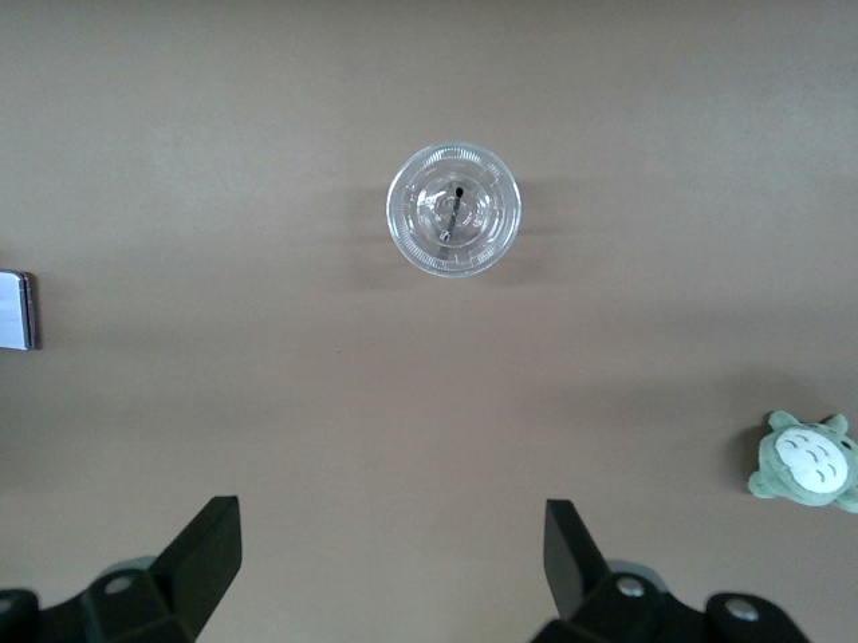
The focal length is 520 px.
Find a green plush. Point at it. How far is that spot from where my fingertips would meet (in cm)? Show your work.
Where the fingertips would meet: pixel (398, 512), depth ≈ 16.4 cm
Green plush: pixel (807, 462), depth ≈ 48.5 cm
Forward = object depth - fingertip depth = 48.5 - 16.4 = 32.1 cm
Right of the fingertips ≈ 36.6 cm
Down from the fingertips ≈ 7.2 cm
Distance = √(forward² + right² + down²) = √(32.1² + 36.6² + 7.2²) = 49.2 cm
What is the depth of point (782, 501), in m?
0.56
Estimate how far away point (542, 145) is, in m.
0.50
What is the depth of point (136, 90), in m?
0.52
